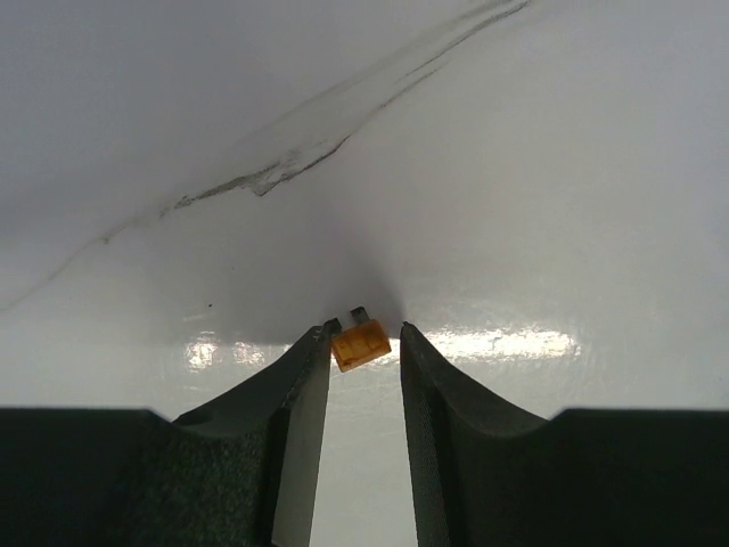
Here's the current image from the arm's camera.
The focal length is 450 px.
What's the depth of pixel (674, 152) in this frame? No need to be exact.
14 centimeters
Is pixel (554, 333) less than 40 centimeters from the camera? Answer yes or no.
yes
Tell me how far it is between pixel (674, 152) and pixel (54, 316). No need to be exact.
20 centimeters
